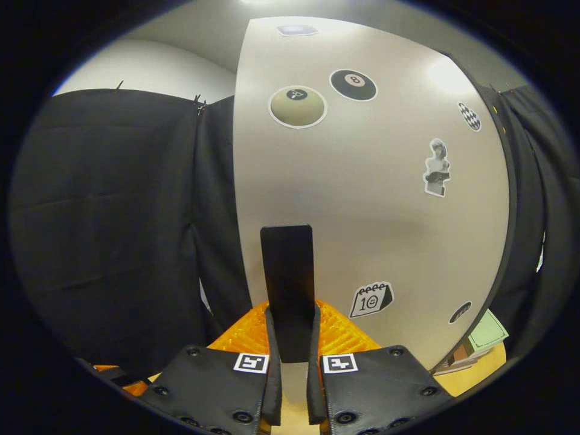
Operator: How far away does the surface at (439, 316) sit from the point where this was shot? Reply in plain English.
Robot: I'd say 5.7 in.
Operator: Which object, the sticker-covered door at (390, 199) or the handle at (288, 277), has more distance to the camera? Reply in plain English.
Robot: Probably the sticker-covered door.
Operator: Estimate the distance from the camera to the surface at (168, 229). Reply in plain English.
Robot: Roughly 20.5 in from the viewpoint.
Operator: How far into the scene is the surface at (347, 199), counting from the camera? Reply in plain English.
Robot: Depth: 5.5 in.
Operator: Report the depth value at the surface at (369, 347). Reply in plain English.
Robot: Around 2.7 in.
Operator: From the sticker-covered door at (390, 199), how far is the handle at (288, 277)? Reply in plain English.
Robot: It comes to 4.1 in.
